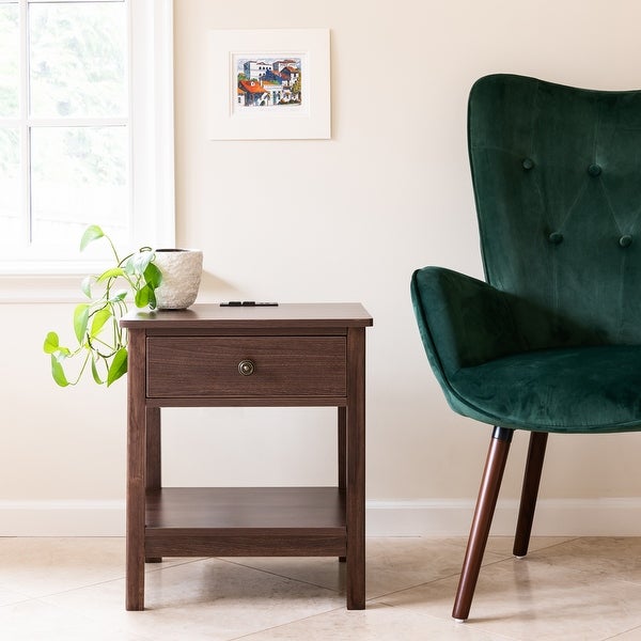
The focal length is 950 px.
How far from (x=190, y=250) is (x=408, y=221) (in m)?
0.54

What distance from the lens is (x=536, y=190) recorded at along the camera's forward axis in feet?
6.85

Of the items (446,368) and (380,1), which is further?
(380,1)

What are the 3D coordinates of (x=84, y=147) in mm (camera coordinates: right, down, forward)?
(-582, -426, 2344)

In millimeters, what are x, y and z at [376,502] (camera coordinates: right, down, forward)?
(136, 441, 2297)

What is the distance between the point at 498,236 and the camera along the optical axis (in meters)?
2.06

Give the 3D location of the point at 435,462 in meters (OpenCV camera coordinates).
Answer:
(0.28, 0.34, 2.30)

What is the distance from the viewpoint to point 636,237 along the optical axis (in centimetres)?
208

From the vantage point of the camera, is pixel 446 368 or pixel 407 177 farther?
pixel 407 177

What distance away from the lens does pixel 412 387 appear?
7.52 ft

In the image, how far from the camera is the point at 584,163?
211 centimetres

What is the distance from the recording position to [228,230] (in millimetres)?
2258

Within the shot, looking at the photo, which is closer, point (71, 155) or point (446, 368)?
point (446, 368)

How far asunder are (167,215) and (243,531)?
0.82m

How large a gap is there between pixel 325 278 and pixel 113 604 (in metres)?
0.88

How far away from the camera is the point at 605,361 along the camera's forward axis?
5.61ft

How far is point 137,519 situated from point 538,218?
106 cm

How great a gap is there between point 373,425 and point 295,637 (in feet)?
2.36

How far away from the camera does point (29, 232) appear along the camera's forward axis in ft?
7.68

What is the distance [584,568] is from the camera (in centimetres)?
204

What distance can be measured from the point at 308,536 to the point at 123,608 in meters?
0.38
